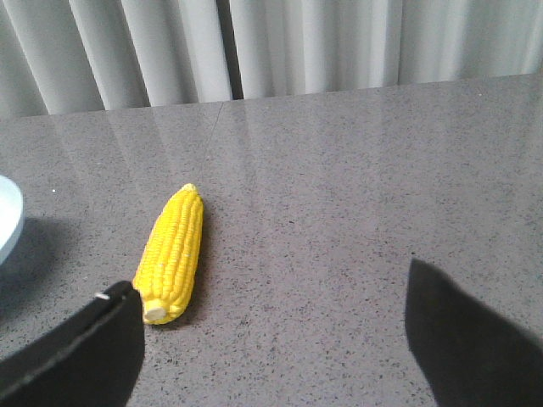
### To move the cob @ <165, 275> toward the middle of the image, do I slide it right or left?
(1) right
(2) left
1

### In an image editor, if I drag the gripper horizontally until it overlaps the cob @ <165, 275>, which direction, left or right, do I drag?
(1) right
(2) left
2

